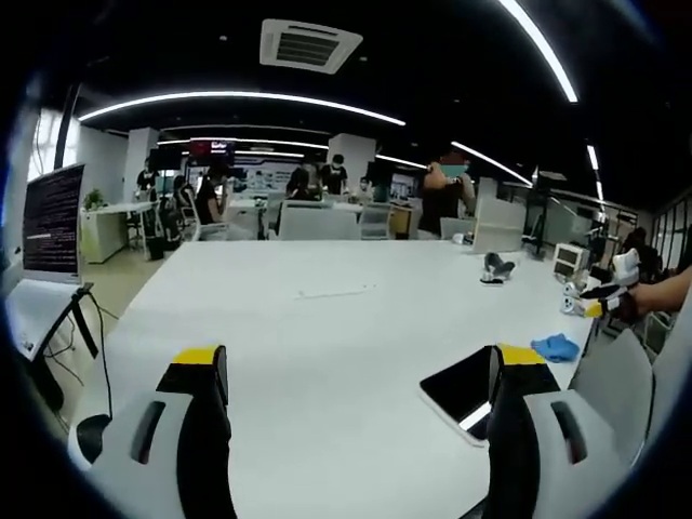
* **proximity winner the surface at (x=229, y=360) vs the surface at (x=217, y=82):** the surface at (x=229, y=360)
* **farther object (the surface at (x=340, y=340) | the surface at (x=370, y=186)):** the surface at (x=370, y=186)
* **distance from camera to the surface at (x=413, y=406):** 30 cm
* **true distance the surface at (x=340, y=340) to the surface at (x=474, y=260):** 106 cm
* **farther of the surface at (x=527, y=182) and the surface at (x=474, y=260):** the surface at (x=527, y=182)
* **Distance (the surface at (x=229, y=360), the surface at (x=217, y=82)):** 379 cm
